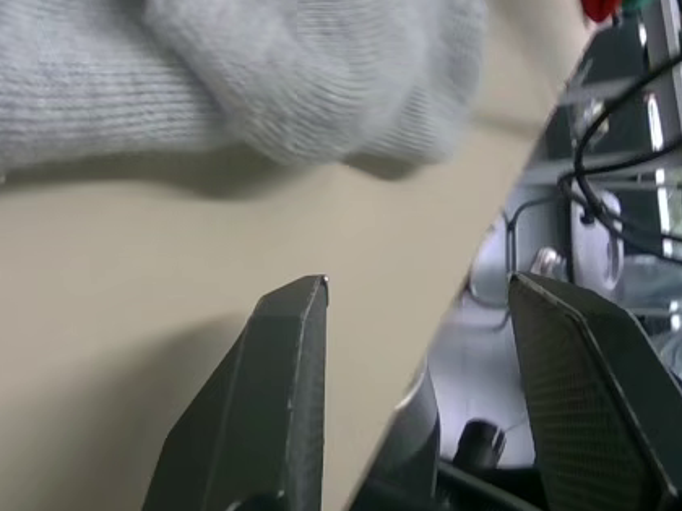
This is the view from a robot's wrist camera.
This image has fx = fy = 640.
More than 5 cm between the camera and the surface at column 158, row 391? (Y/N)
Y
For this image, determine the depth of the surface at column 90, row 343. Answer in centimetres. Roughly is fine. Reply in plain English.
I'd say 9 cm.
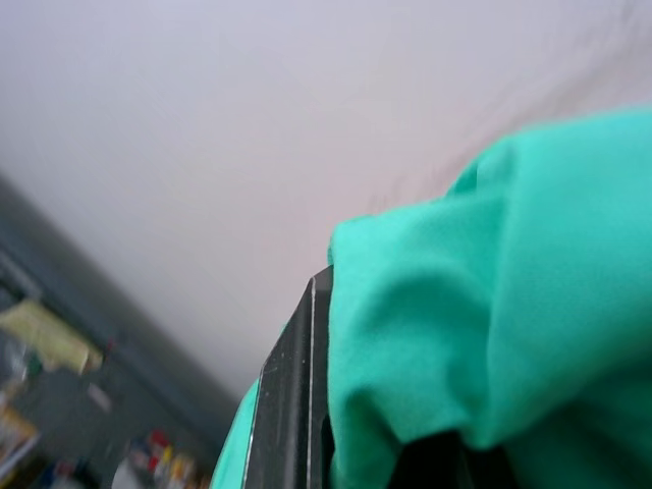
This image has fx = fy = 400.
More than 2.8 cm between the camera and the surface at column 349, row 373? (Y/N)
Y
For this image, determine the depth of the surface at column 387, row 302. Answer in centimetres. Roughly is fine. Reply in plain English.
I'd say 6 cm.
